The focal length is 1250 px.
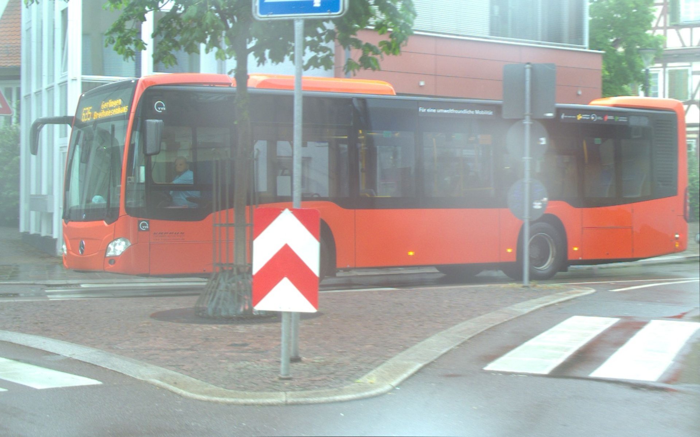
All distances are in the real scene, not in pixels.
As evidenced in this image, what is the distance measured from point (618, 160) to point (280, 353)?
1122 centimetres

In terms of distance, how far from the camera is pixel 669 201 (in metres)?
21.2

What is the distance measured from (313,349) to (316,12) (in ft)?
9.90

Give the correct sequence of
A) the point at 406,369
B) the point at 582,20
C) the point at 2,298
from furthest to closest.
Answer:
the point at 582,20 > the point at 2,298 > the point at 406,369

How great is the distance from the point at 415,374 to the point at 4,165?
82.1ft

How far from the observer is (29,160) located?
1256 inches

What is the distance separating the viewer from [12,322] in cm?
1332

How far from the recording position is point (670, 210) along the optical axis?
2122 cm

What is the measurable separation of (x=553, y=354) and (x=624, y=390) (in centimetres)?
178

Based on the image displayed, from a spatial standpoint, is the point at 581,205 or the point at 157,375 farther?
the point at 581,205

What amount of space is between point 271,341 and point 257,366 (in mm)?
2040

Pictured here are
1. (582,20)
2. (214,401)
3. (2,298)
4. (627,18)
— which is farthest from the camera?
(627,18)

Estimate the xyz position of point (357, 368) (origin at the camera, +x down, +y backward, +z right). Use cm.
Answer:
(112, -907, 7)

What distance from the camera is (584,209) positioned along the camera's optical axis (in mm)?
20229

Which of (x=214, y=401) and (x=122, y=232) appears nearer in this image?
(x=214, y=401)

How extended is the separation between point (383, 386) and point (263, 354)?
206cm

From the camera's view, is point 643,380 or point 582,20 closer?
point 643,380

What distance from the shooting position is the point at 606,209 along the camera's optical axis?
67.1ft

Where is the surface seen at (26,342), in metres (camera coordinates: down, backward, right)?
(1.18, -11.60, -2.98)

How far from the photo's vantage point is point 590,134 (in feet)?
66.4

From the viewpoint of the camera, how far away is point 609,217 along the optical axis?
20524mm

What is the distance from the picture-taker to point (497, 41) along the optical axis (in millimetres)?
26232

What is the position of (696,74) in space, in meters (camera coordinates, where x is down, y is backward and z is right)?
(-5.64, -50.53, 14.10)
